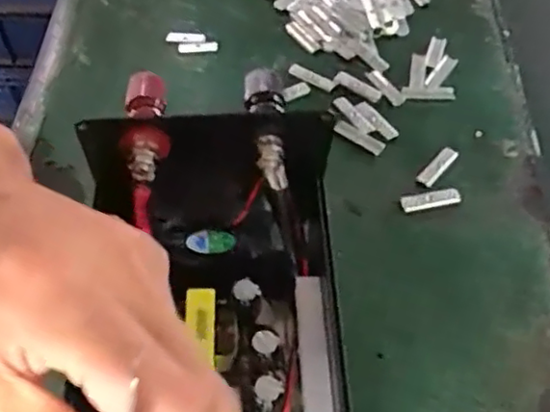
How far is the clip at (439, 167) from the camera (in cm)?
33.7
